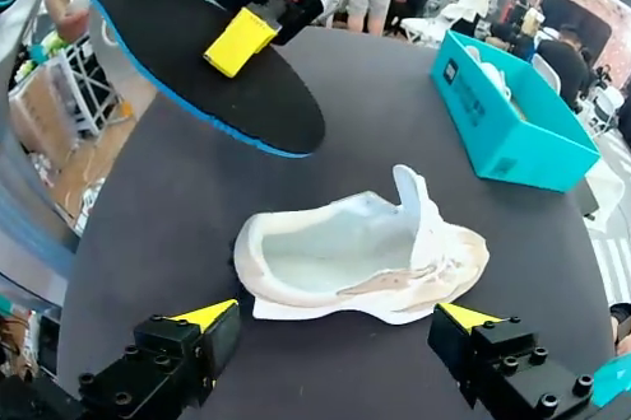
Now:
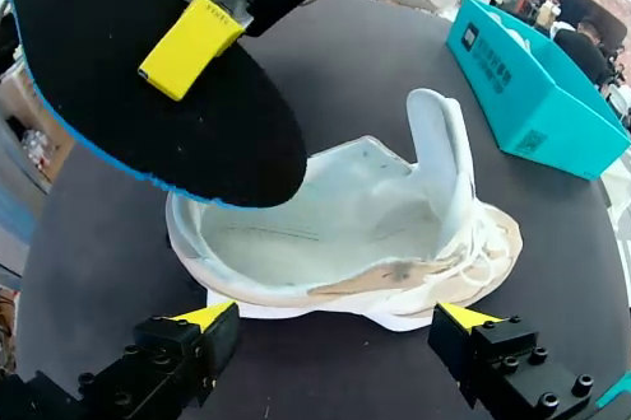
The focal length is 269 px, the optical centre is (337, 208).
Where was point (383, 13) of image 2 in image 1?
[371, 48]
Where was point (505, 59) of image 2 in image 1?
[479, 95]
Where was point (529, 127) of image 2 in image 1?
[500, 156]
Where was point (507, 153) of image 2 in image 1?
[483, 177]
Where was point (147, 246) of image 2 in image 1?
[193, 271]
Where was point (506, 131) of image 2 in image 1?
[481, 159]
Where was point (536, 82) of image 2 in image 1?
[504, 117]
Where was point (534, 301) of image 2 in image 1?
[508, 299]
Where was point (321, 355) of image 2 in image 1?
[339, 346]
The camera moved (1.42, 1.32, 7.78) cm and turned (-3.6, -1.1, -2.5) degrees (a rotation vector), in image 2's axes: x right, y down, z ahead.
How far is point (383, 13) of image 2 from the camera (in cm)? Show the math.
Same point in image 1: (371, 48)
Lens distortion: too large to triangulate
Depth ≈ 54.7 cm
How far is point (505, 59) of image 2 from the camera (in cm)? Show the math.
Same point in image 1: (479, 95)
Lens distortion: too large to triangulate
Depth ≈ 31.3 cm
